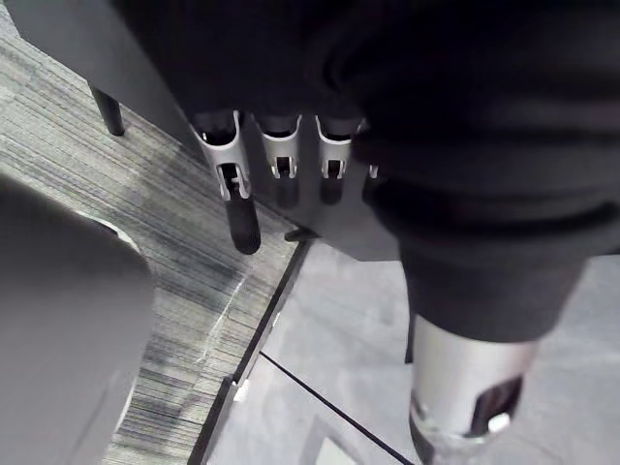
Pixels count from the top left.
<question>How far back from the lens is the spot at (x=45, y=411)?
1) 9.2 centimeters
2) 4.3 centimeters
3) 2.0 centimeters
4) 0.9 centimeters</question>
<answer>1) 9.2 centimeters</answer>
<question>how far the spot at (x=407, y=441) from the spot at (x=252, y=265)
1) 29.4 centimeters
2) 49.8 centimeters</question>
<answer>2) 49.8 centimeters</answer>
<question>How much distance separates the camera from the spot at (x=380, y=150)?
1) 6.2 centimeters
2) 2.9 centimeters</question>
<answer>1) 6.2 centimeters</answer>
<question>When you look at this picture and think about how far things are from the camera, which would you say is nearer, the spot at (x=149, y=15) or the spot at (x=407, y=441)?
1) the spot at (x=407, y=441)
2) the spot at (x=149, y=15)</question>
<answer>2) the spot at (x=149, y=15)</answer>
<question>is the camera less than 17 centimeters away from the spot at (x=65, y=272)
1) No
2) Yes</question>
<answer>2) Yes</answer>
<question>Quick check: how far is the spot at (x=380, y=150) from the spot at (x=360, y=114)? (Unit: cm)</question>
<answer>0.9 centimeters</answer>
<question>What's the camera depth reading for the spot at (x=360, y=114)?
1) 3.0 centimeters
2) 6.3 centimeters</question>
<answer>2) 6.3 centimeters</answer>
